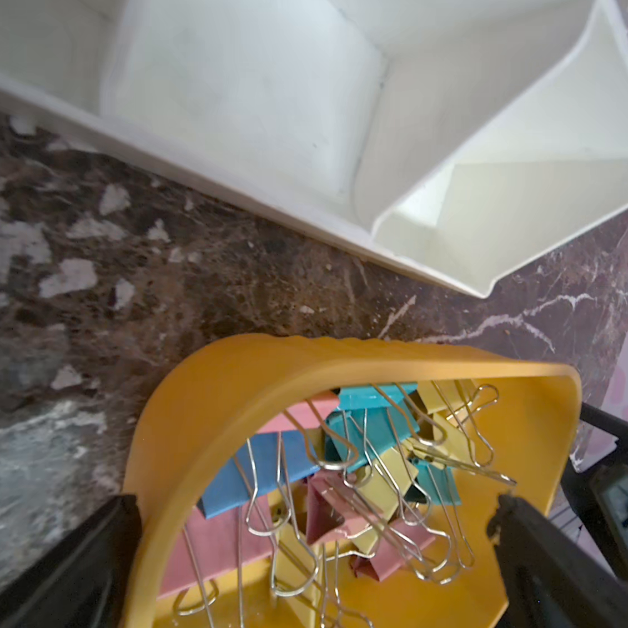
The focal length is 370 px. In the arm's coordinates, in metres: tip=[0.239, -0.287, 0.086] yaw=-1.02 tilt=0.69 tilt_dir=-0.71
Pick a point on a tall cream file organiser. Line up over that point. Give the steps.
Tall cream file organiser: at (435, 117)
Spot straight below the gripper: (207, 401)
Error right in the picture ~ 0.053 m
Error up in the picture ~ 0.094 m
Picture right, in the arm's axes = (cos(yaw), sin(yaw)) = (cos(-1.02), sin(-1.02)) = (0.523, -0.852)
Picture up, in the arm's axes = (-sin(yaw), cos(yaw)) = (0.852, 0.523)
Move = error right * picture right + error up * picture up = 0.053 * (0.523, -0.852) + 0.094 * (0.852, 0.523) = (0.108, 0.004) m
New position = tip + move = (0.239, -0.287) + (0.108, 0.004) = (0.347, -0.283) m
Distance to move = sqrt(0.108**2 + 0.004**2) = 0.108 m
Lined up before moving (within 0.02 m)? 0.108 >= 0.02, so no
